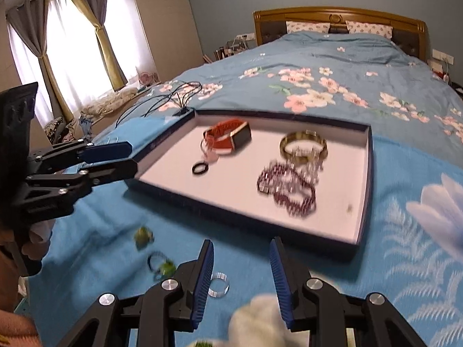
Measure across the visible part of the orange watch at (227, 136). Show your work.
Physical size ≈ 6.5 cm
Edges: (206, 143), (250, 129)
Size in pixels = sqrt((250 - 206)^2 + (143 - 129)^2) = 46 px
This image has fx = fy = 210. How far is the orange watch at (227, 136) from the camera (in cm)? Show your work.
Depth = focal length * physical size / size in pixels = 210 * 6.5 / 46 = 29.7 cm
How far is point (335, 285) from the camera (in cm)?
13.8
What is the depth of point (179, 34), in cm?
207.1
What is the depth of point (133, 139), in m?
0.401
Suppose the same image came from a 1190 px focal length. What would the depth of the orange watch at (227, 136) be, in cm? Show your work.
Depth = focal length * physical size / size in pixels = 1190 * 6.5 / 46 = 168.2 cm
